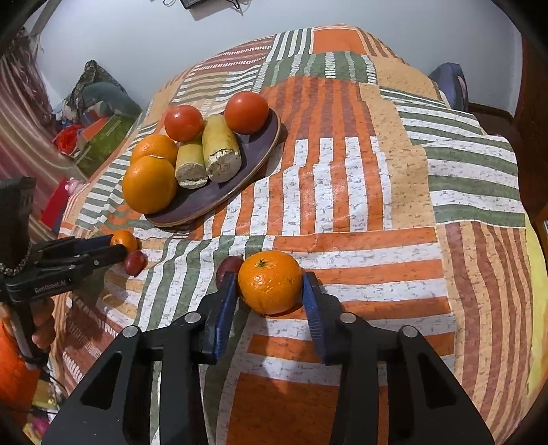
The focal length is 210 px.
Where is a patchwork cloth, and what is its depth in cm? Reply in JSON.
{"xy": [387, 190], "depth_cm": 12.6}
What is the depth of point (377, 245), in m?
0.124
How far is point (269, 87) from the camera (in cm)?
30.0
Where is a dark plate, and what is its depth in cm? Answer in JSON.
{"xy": [189, 204], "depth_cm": 20.8}
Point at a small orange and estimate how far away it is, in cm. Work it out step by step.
Location: (271, 275)
Edge pixels: (238, 282), (301, 282)
Apparent span = 301 - 238 = 63 px
Physical span ≈ 3.4 cm
Depth = focal length · physical span / apparent span = 210 · 3.4 / 63 = 11.3 cm
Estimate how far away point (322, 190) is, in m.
0.147
